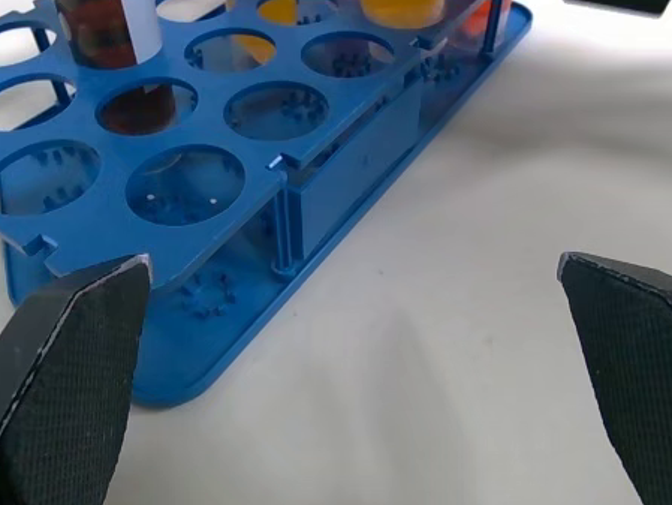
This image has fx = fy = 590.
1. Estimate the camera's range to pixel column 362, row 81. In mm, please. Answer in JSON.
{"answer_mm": 166}
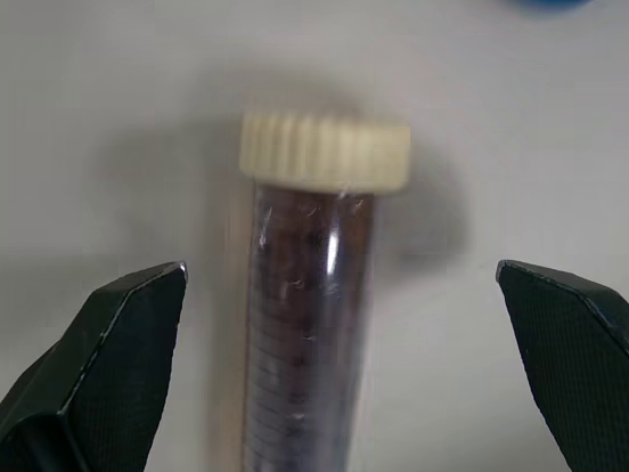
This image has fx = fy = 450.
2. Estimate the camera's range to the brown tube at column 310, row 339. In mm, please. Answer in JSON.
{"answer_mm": 97}
